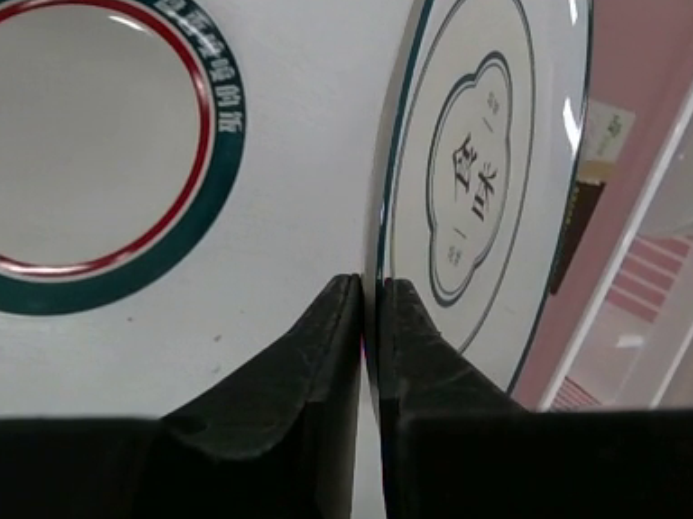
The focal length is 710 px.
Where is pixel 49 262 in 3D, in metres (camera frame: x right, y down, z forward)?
(-0.148, 0.001, 0.363)

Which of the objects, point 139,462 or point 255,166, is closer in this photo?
point 139,462

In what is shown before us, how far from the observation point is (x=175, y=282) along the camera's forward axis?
0.43 meters

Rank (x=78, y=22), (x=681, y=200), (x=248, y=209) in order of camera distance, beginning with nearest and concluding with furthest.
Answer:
(x=78, y=22) < (x=248, y=209) < (x=681, y=200)

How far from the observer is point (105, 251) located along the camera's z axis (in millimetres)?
381

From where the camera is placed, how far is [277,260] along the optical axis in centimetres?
48.1

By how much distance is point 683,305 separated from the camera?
73.1cm

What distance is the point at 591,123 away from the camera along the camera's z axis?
52.6 centimetres

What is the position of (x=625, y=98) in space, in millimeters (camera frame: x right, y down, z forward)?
(209, -121, 508)

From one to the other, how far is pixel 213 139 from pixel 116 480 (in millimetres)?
368

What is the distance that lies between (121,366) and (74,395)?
0.097 feet

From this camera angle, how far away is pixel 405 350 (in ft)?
0.33

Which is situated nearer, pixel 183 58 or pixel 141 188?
pixel 183 58

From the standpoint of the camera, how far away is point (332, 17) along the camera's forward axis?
418 mm

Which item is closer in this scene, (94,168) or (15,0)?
(15,0)

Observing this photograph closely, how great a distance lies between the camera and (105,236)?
1.240 ft

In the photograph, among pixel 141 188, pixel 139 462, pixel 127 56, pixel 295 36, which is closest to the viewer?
pixel 139 462

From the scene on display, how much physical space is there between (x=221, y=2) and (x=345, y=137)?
0.14 metres

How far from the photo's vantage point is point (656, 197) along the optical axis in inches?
20.55

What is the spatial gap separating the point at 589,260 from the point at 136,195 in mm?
318

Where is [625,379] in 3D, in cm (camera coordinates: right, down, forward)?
(30.5, 13.1, 76.1)

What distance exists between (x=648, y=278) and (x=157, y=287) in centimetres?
55.1

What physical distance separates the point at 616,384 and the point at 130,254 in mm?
574
